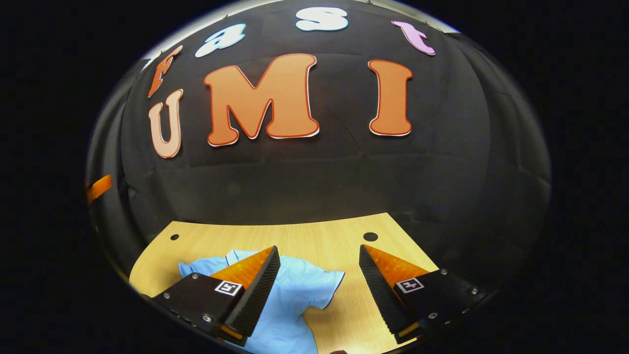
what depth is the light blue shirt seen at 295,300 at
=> Around 26.0cm
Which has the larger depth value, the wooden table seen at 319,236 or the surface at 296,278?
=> The wooden table seen at 319,236
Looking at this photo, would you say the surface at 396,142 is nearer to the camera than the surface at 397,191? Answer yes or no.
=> Yes
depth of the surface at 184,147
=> Around 41.8cm
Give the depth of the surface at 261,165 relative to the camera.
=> Around 48.0cm
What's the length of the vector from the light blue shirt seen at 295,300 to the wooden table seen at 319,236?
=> Around 27.4cm
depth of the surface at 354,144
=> Around 46.3cm
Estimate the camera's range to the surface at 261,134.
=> Around 43.1cm
